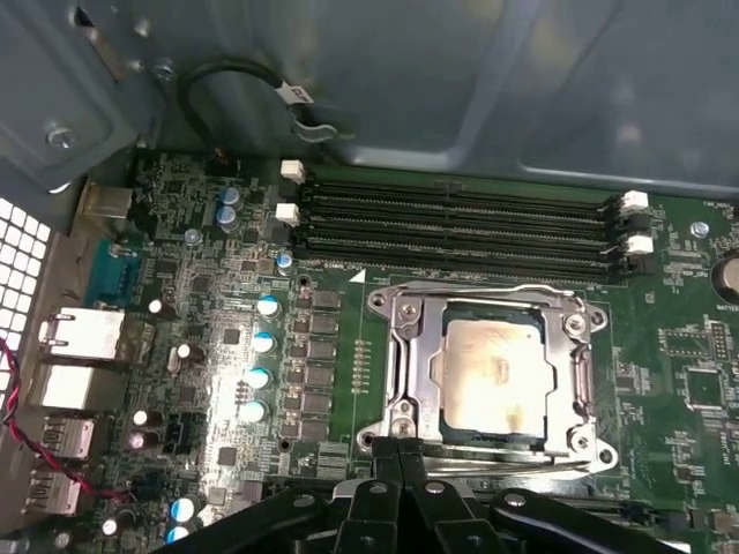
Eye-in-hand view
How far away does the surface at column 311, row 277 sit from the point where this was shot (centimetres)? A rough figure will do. 19 cm
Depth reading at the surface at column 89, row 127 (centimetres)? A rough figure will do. 14 cm
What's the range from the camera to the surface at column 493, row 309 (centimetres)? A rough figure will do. 19 cm
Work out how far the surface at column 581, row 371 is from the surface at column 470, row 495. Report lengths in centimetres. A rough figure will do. 9 cm
